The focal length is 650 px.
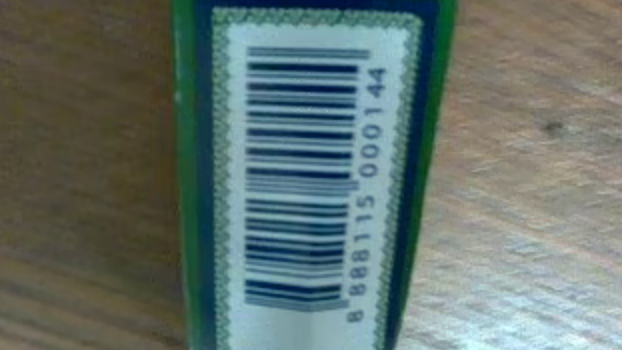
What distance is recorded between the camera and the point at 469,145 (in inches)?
3.74

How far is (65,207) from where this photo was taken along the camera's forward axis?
0.094 meters

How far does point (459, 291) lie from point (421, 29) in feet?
0.167

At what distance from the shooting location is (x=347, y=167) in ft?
0.208

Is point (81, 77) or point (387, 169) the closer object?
point (387, 169)

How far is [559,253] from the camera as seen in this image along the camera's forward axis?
100 mm

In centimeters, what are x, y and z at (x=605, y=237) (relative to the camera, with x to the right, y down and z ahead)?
(4.4, 0.9, 10.0)

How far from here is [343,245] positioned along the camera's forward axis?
6.5 cm

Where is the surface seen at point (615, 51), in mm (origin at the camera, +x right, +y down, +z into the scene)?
(42, -17, 93)

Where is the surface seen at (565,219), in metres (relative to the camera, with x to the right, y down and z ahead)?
(0.038, 0.007, 0.099)

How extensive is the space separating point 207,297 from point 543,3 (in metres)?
0.060

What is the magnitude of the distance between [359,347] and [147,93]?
1.84 inches

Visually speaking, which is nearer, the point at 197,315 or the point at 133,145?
the point at 197,315

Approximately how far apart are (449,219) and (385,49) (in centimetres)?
4.3

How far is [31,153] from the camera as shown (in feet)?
0.301

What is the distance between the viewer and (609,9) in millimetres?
91

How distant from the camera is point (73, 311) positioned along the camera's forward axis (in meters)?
0.098

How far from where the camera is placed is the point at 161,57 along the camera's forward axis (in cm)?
9.0

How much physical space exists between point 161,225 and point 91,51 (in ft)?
0.087

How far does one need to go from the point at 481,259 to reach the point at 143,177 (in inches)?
2.05

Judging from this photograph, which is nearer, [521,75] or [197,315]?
[197,315]
